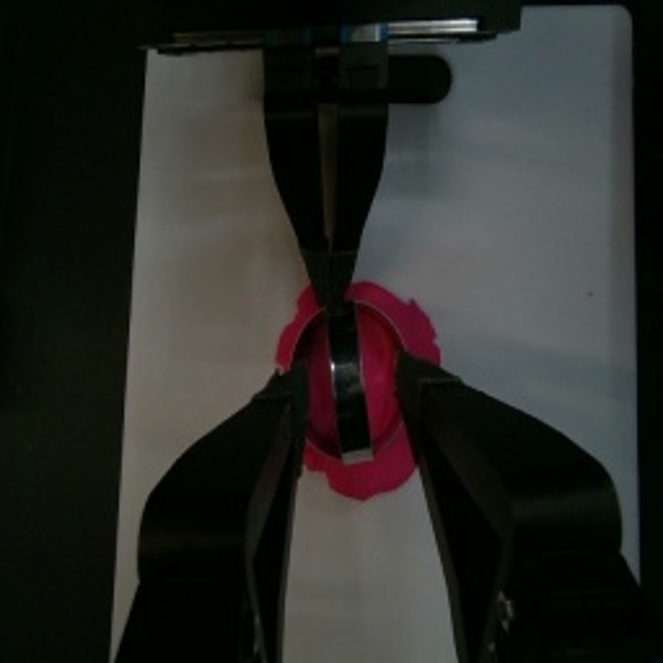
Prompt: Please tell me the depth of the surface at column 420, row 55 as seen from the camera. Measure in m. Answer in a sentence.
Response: Seen from the camera, the surface at column 420, row 55 lies at a depth of 0.221m.

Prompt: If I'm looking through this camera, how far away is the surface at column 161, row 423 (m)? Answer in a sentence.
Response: From the viewpoint of this photo, the surface at column 161, row 423 is 0.219m away.

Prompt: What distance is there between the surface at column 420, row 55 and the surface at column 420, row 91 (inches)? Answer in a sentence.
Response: The real-world distance between the surface at column 420, row 55 and the surface at column 420, row 91 is approximately 0.6in.

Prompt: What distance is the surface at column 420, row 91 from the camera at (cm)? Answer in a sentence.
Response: The distance between the lens and the surface at column 420, row 91 is 21.9cm.

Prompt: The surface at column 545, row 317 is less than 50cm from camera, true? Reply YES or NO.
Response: YES.

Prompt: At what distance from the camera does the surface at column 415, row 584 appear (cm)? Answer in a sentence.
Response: The surface at column 415, row 584 sits 20.5cm from the camera.

